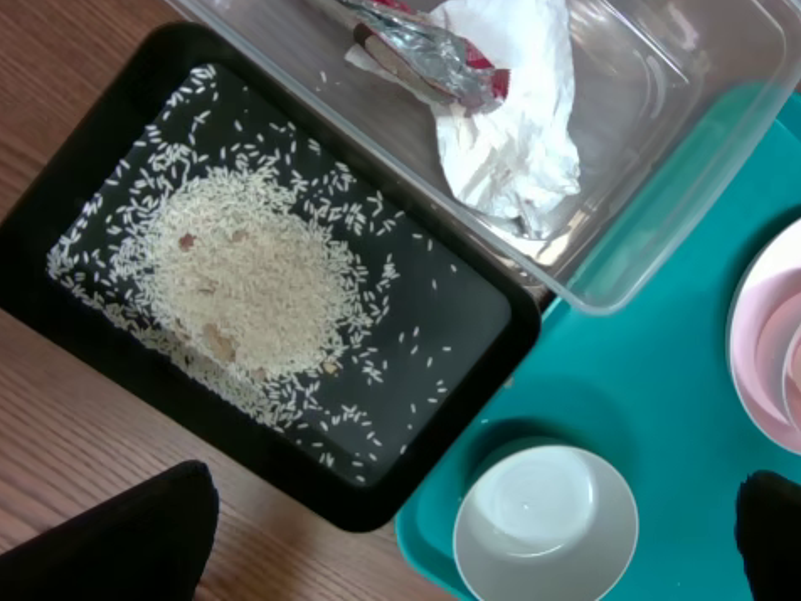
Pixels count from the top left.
How far must the jaws travel forward to reach the level of the small white cup at pixel (547, 519)?
0.210 m.
How far must the jaws travel forward to reach the level of the shallow black rectangular tray at pixel (184, 46)?
0.277 m.
In the wrist-mounted camera's frame, is an up or a down shift needed to point at the small white cup at pixel (547, 519)?
Down.
What's the sideways correction so the jaws line up with the shallow black rectangular tray at pixel (184, 46)?
Left: 0.172 m.
Tell me if the small white cup at pixel (547, 519) is further right than the fingers. Return a boolean.
True
State the up/down offset of the shallow black rectangular tray at pixel (184, 46) from the gripper's pointing line in the gripper frame.
Up: 0.066 m.
